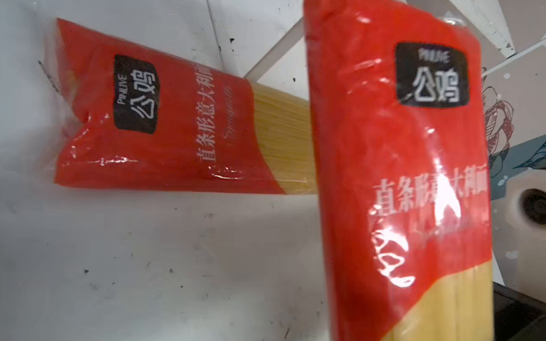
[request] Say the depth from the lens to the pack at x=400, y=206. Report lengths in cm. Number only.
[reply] 8.7
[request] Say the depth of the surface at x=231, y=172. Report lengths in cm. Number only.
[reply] 21.1
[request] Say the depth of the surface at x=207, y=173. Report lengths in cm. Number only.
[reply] 20.3
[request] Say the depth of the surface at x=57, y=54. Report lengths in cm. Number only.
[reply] 18.4
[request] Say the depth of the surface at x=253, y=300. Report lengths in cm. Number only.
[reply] 21.4
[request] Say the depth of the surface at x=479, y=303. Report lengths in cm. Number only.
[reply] 9.8
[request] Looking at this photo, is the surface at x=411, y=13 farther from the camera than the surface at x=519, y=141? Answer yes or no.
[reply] no
